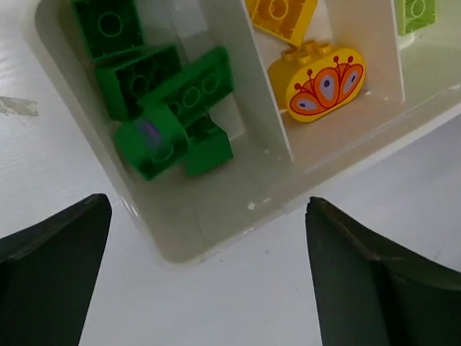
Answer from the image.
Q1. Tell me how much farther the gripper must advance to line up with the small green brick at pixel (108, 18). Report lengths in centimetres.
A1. About 10.8 cm.

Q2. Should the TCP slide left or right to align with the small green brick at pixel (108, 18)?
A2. Left.

